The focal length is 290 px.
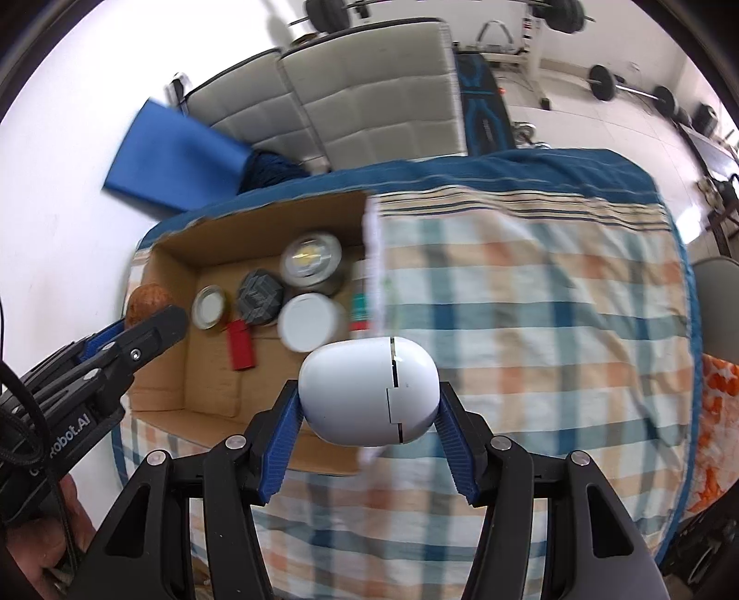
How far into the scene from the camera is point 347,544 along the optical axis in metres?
0.261

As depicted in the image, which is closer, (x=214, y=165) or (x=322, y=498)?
(x=322, y=498)

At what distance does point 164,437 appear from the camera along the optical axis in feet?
1.199

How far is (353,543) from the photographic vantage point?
26.0 cm

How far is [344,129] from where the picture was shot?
2.032ft

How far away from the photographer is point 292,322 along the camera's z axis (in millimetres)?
302

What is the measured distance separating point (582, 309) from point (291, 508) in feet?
1.386

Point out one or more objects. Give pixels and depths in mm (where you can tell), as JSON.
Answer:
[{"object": "orange patterned bag", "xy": [714, 406]}, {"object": "glass jar", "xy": [312, 256]}, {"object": "checked cloth", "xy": [531, 323], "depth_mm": 271}, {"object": "box", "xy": [162, 369], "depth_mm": 331}, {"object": "small jar", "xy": [209, 306], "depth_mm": 357}, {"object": "white egg-shaped case", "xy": [367, 390], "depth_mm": 96}]

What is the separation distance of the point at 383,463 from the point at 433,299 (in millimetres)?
189

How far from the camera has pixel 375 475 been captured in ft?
0.908

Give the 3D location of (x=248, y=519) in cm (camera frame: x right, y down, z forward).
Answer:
(-2.5, 4.5, 4.6)

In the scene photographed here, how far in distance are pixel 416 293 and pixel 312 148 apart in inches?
27.79

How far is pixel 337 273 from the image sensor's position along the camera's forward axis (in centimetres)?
30.4

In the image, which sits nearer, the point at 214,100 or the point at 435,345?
the point at 435,345

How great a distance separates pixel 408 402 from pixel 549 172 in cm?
35.2

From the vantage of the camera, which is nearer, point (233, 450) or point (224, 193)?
point (233, 450)

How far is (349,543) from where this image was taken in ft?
0.855

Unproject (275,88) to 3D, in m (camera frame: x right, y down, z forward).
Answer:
(-0.244, -0.607, 0.556)
